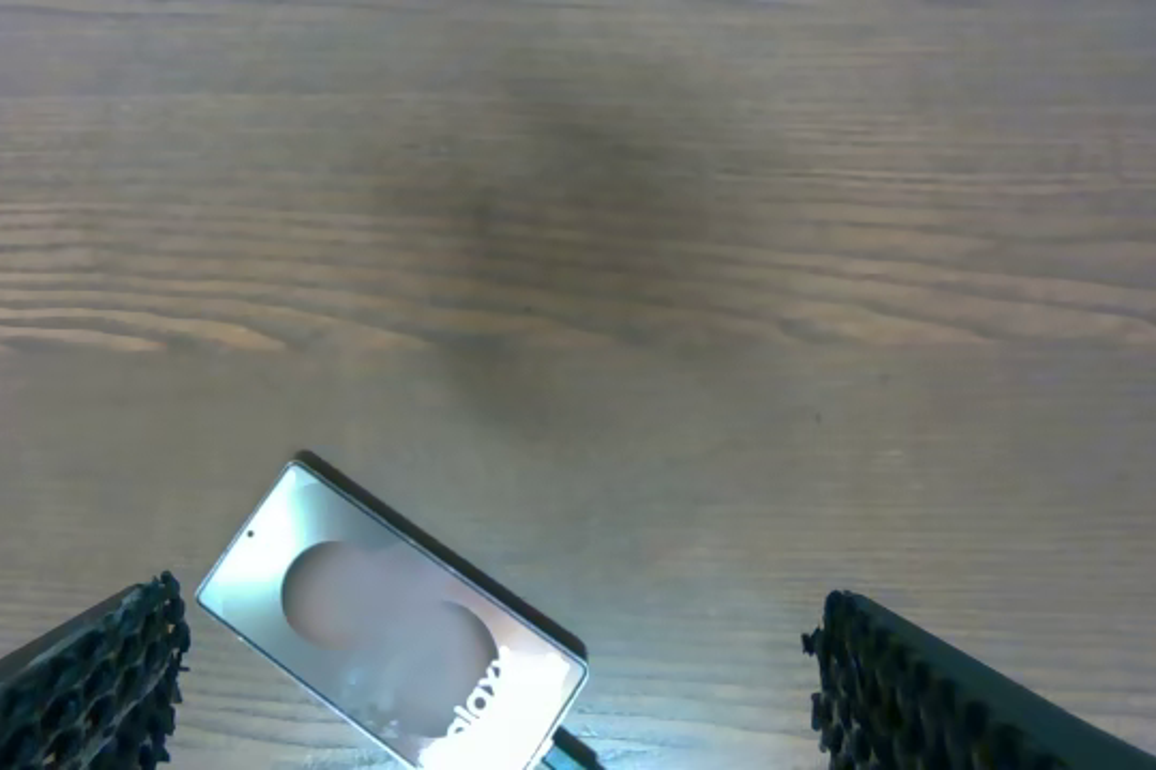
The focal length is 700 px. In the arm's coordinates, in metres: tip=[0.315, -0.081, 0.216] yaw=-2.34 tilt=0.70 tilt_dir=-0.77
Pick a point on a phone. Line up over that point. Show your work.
Phone: pixel (394, 621)
Going straight down, the gripper lands at: (513, 579)
Error right in the picture ≈ -0.052 m
Error up in the picture ≈ -0.018 m
Picture right, in the arm's axes = (cos(yaw), sin(yaw)) = (cos(-2.34), sin(-2.34)) = (-0.696, -0.718)
Picture up, in the arm's axes = (-sin(yaw), cos(yaw)) = (0.718, -0.696)
Move = error right × picture right + error up × picture up = -0.052 × (-0.696, -0.718) + (-0.018) × (0.718, -0.696) = (0.023, 0.050) m
Target = tip + move = (0.315, -0.081) + (0.023, 0.050) = (0.338, -0.031) m
Length of the move = √(0.023² + 0.050²) = 0.055 m
Already lined up (within 0.02 m)? 0.055 ≥ 0.02, so no
